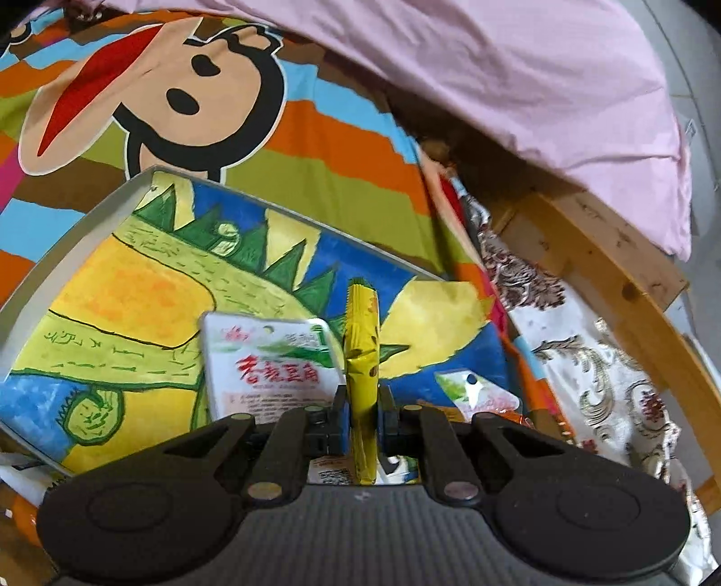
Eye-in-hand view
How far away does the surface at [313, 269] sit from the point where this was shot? 0.286 m
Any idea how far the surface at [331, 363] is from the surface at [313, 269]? 0.094 m
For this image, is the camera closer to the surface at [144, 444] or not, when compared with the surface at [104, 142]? yep
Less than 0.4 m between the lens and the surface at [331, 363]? yep
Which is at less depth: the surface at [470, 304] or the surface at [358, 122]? the surface at [470, 304]
